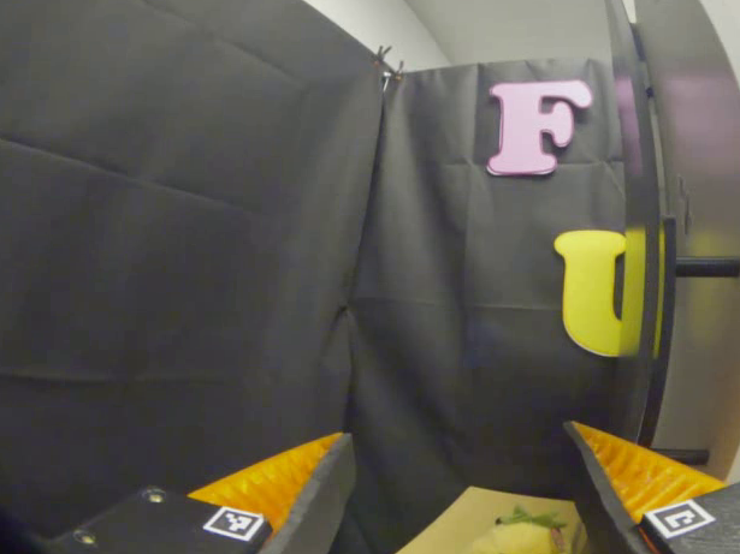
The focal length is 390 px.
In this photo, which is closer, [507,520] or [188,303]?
[507,520]

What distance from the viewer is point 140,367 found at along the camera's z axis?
1.872 ft

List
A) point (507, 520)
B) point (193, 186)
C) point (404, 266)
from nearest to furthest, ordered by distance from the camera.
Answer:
point (507, 520) → point (193, 186) → point (404, 266)

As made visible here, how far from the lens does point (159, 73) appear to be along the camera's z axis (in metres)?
0.522

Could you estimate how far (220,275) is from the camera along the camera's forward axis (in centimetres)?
71.3

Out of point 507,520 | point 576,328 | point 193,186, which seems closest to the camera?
point 507,520

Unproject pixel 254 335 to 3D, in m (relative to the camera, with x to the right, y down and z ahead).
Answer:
(-0.247, 0.141, 0.780)

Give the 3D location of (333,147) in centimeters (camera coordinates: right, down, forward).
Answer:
(-10.7, -38.2, 96.0)

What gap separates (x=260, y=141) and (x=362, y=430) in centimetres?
88.0

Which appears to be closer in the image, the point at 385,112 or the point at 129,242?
the point at 129,242

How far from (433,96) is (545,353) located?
92.7cm

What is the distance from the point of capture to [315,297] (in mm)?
930

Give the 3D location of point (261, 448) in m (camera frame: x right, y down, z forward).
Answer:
(-0.262, 0.434, 0.767)

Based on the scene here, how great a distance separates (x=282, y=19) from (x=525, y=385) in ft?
3.887

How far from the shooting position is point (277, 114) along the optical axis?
2.575ft

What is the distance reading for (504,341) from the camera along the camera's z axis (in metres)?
0.902

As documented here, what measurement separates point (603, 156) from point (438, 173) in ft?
1.514

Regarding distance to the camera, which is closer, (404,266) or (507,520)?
(507,520)

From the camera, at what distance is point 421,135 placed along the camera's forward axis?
1.068 meters

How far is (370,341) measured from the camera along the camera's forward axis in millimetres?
1033

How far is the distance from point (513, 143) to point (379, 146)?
0.402m

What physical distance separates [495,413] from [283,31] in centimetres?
119.9

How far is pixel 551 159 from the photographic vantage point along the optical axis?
893mm
